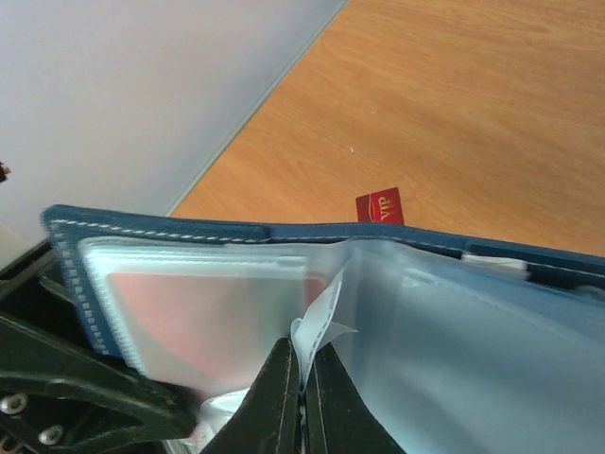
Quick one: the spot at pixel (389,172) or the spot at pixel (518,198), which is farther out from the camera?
spot at pixel (389,172)

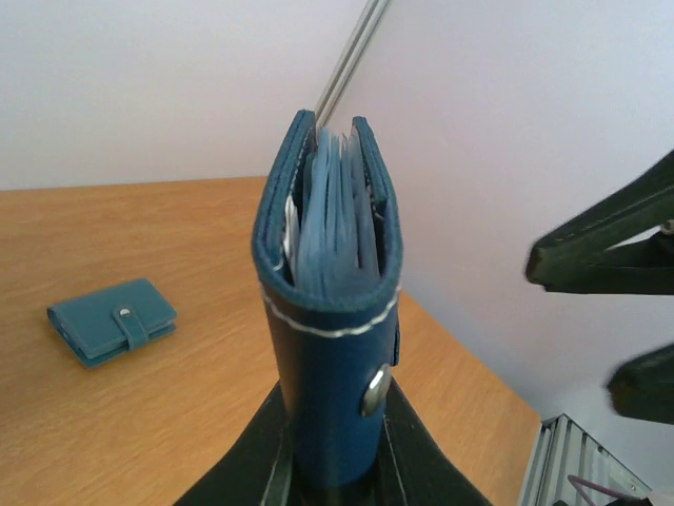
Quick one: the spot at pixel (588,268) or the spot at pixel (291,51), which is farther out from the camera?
spot at pixel (291,51)

